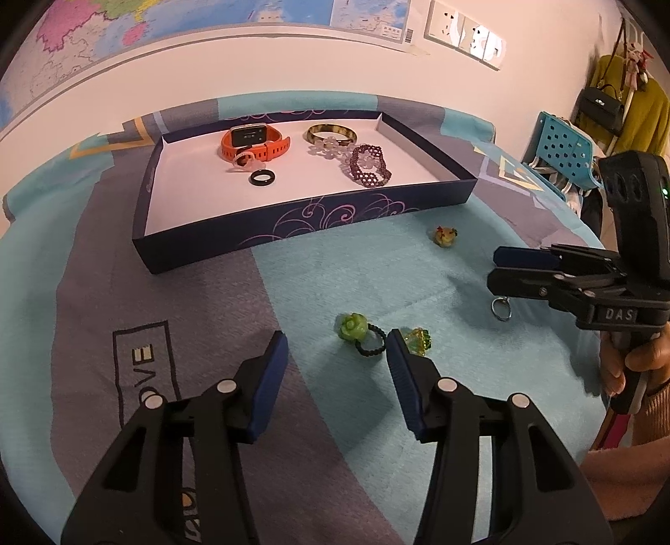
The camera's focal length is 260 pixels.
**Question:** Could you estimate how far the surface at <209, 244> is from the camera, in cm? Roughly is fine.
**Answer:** The camera is separated from the surface at <209, 244> by 15 cm.

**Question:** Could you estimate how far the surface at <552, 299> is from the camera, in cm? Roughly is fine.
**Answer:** The camera is separated from the surface at <552, 299> by 11 cm.

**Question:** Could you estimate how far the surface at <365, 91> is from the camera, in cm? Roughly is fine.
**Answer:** The camera is separated from the surface at <365, 91> by 36 cm.

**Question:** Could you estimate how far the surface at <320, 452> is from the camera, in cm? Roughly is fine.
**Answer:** The camera is separated from the surface at <320, 452> by 9 cm.

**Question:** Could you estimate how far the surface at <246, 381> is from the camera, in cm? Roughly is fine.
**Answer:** The camera is separated from the surface at <246, 381> by 8 cm.

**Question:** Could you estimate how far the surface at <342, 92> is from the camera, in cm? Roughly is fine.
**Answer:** The camera is separated from the surface at <342, 92> by 34 cm.

